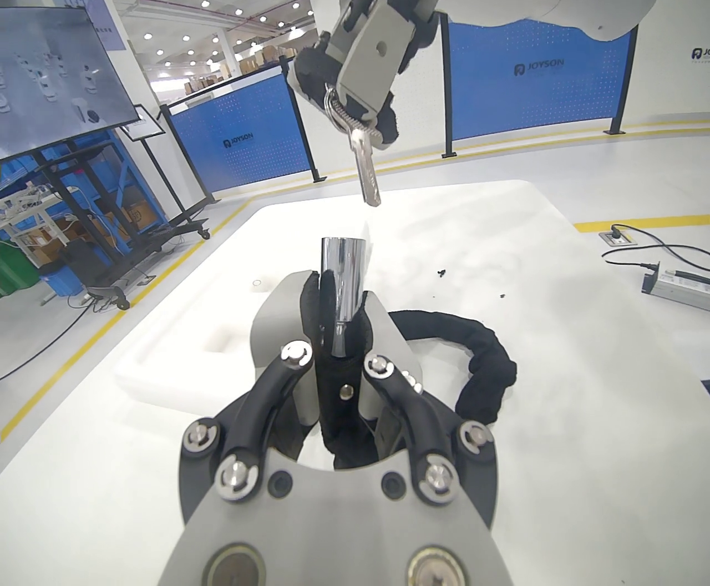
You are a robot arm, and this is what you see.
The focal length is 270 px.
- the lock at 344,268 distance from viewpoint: 10.8 cm
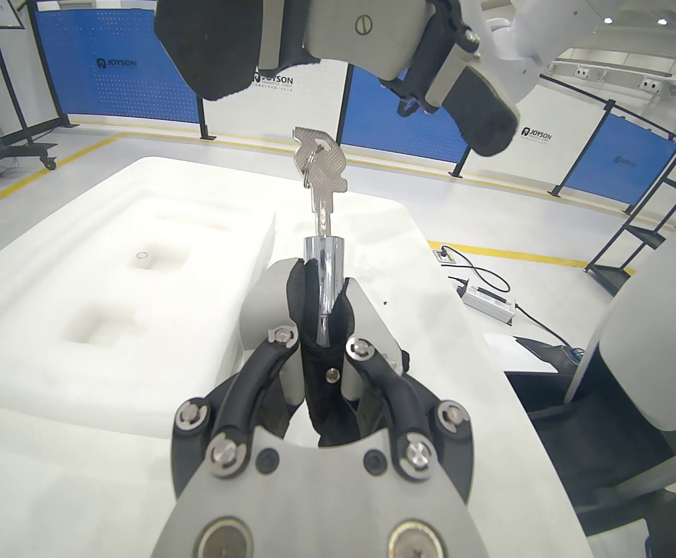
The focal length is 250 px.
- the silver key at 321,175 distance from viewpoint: 11.8 cm
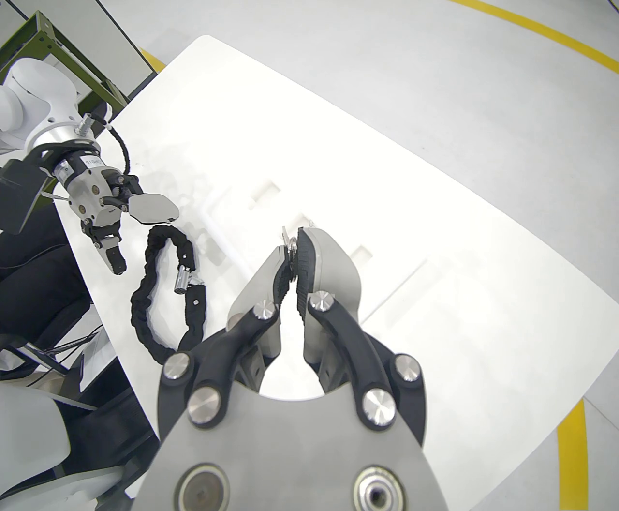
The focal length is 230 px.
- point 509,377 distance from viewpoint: 25.2 cm
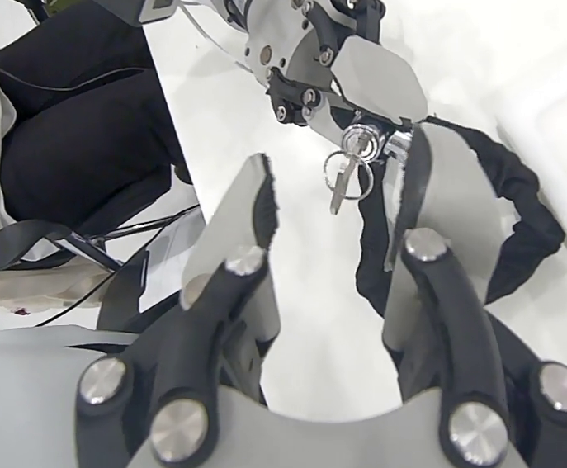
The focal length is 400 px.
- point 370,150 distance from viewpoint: 17.0 cm
